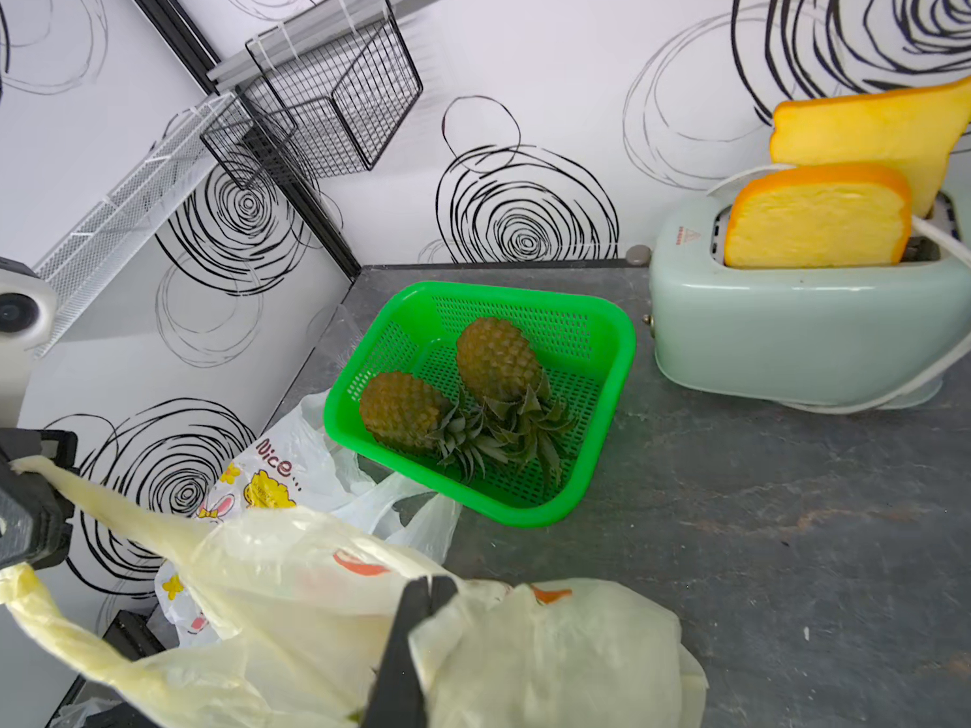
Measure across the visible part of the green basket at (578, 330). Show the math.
Actual size: about 26.3 cm
Opposite edges: (434, 489), (531, 290)
Size in the image = sqrt((531 - 434)^2 + (489 - 290)^2) = 221 px
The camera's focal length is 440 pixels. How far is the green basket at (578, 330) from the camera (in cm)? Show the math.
Depth = focal length * actual size / size in the image = 440 * 26.3 / 221 = 52.4 cm
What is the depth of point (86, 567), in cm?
66.7
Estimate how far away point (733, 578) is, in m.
0.39
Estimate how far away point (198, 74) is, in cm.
71.8
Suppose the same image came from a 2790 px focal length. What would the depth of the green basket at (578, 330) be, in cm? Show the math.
Depth = focal length * actual size / size in the image = 2790 * 26.3 / 221 = 332.0 cm
